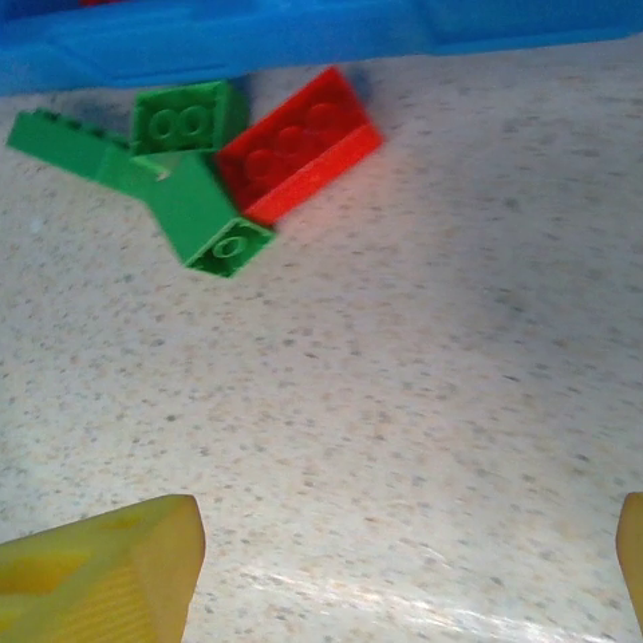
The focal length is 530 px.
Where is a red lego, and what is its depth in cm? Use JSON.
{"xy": [320, 133], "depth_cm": 20.9}
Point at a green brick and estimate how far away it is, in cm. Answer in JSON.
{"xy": [201, 117], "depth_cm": 22.9}
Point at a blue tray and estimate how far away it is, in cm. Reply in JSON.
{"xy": [31, 46], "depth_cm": 21.5}
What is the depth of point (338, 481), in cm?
21.8
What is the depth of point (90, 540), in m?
0.072
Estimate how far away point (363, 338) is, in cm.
22.0
